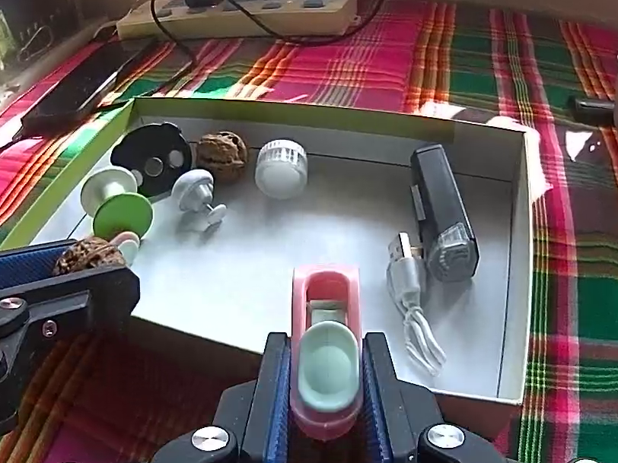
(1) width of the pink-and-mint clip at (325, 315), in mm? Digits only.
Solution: 16
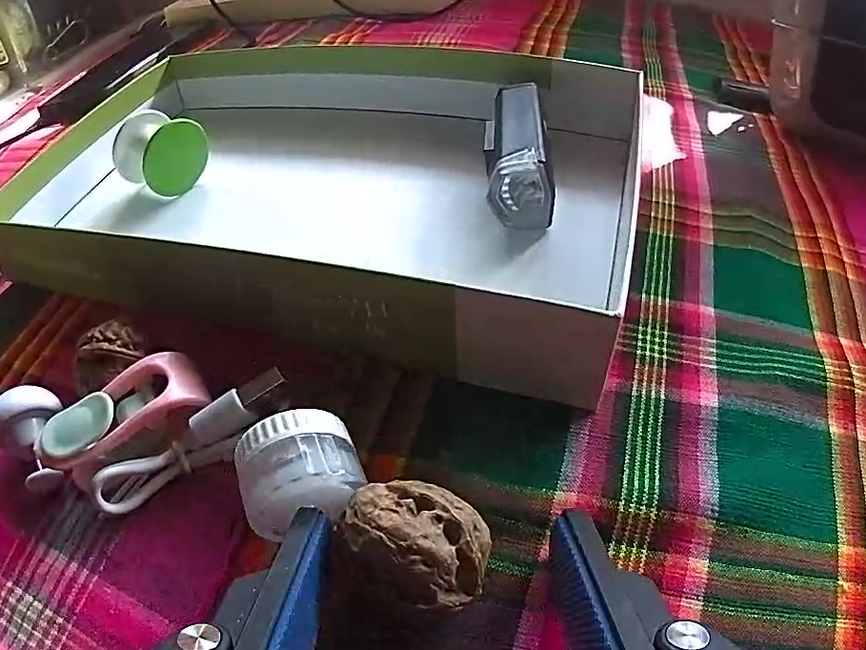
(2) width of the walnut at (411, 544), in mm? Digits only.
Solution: 29
